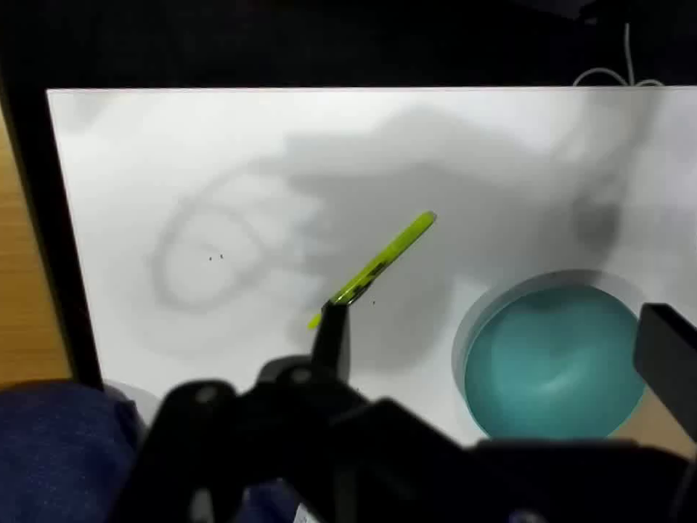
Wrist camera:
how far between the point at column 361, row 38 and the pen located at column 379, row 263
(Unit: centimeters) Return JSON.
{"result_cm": 80.5}
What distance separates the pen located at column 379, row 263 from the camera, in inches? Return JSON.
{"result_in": 19.5}
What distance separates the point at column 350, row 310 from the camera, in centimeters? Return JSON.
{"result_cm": 51.3}
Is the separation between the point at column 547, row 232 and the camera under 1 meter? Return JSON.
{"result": true}
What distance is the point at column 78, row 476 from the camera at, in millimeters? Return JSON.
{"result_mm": 462}
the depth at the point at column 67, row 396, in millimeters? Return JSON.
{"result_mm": 501}
